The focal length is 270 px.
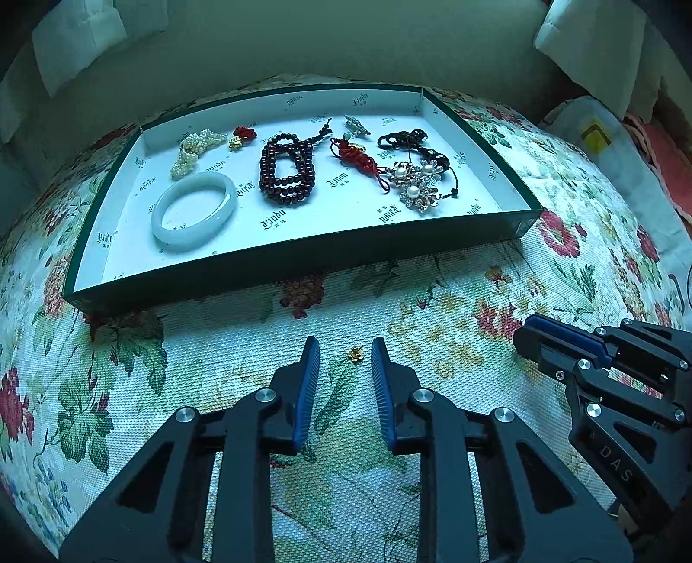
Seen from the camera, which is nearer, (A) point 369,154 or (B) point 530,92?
(A) point 369,154

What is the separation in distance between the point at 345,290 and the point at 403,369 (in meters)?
0.063

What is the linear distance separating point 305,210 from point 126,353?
0.150m

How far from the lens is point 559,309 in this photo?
0.150 m

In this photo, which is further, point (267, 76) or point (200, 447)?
point (267, 76)

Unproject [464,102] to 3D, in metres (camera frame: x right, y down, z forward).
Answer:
(0.223, -0.332, 0.383)

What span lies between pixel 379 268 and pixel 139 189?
0.747 ft

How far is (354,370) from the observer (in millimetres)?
126

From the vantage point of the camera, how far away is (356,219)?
172mm

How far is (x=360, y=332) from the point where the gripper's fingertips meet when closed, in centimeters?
1.2

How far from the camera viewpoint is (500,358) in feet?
0.430

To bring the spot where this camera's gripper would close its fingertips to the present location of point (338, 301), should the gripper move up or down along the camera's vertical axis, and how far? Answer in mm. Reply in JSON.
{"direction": "up", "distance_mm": 23}

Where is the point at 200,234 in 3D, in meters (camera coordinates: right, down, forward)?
(-0.094, -0.029, 0.152)

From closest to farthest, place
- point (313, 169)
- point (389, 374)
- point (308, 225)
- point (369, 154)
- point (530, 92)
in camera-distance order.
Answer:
point (389, 374), point (308, 225), point (313, 169), point (369, 154), point (530, 92)

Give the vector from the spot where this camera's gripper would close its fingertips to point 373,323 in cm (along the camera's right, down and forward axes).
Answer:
(1.5, -1.2, 0.8)

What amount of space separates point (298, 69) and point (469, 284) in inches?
17.87

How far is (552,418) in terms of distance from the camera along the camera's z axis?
0.111m

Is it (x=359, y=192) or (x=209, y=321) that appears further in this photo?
(x=359, y=192)

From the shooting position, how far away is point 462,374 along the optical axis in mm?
127

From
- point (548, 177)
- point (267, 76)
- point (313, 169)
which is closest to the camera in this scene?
point (313, 169)

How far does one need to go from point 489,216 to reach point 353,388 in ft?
0.400

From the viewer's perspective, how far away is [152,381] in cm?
11.0

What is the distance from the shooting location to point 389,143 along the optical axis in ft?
0.711

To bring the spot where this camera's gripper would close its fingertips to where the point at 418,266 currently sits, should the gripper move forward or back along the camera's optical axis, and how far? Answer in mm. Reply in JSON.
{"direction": "forward", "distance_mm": 28}

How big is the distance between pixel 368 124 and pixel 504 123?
0.312 metres

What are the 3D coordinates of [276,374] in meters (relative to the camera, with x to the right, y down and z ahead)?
(-0.026, 0.035, 0.093)

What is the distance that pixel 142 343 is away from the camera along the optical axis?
0.120 metres
